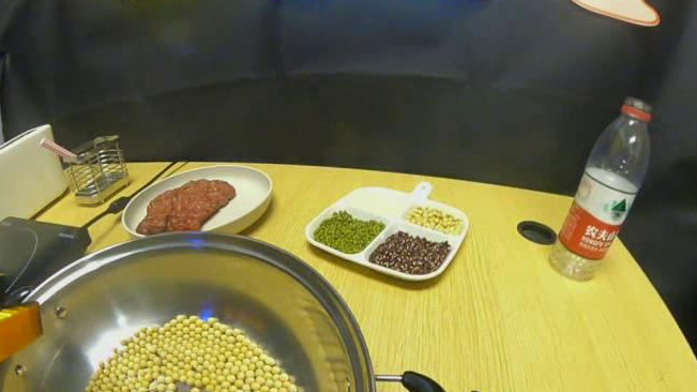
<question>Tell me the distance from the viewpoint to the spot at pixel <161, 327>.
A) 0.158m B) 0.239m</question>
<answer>B)</answer>
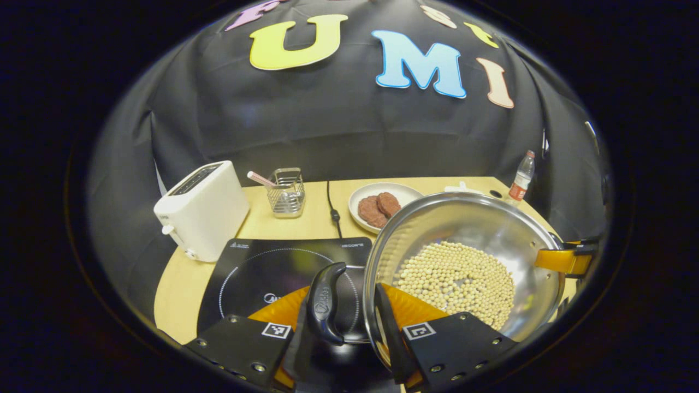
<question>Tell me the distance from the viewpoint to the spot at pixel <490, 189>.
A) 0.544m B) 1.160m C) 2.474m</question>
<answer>A)</answer>
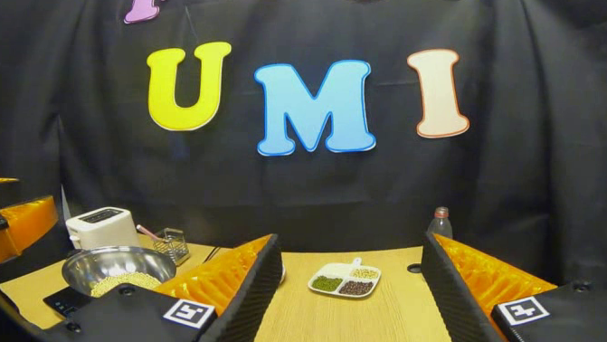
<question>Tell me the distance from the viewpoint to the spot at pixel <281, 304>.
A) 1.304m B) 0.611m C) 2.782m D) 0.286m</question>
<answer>B)</answer>
